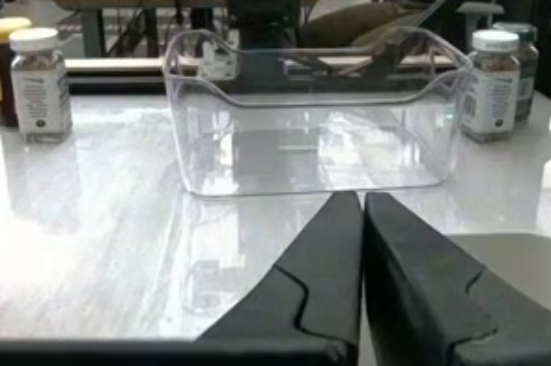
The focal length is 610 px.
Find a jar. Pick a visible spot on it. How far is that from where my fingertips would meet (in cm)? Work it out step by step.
Where the fingertips would meet: pixel (366, 222), depth ≈ 11.0 cm
Jar: pixel (38, 66), depth ≈ 57.7 cm
Ahead = object depth - fingertip depth = 57.7 - 11.0 = 46.7 cm
Right of the fingertips ≈ -27.0 cm
Down from the fingertips ≈ -6.8 cm
Straight-line distance = √(ahead² + right² + down²) = √(46.7² + (-27.0)² + (-6.8)²) = 54.4 cm
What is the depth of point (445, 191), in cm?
50.9
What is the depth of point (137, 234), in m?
0.441
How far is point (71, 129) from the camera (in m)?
0.630
